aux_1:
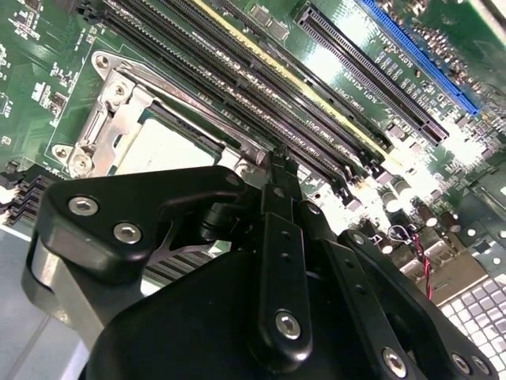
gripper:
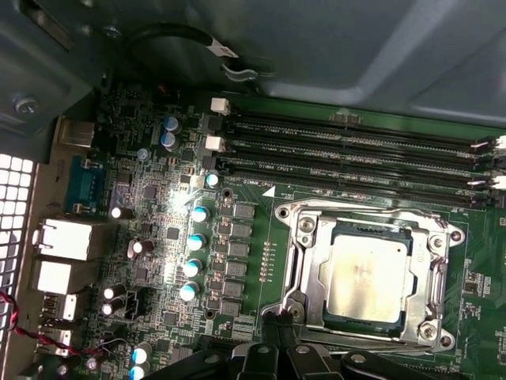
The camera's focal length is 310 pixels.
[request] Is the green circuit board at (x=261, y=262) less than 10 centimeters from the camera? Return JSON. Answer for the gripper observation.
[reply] {"estimate": false}
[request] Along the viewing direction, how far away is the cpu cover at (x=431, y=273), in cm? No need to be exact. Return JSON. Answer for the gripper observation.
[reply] {"estimate_cm": 16}
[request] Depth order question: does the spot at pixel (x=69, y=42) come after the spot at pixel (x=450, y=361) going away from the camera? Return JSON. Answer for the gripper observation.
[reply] {"estimate": false}
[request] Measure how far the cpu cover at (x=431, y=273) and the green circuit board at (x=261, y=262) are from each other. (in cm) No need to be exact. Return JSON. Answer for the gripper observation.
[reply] {"estimate_cm": 9}
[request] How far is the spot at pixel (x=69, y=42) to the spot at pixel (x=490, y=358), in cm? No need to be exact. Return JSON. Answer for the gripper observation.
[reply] {"estimate_cm": 24}
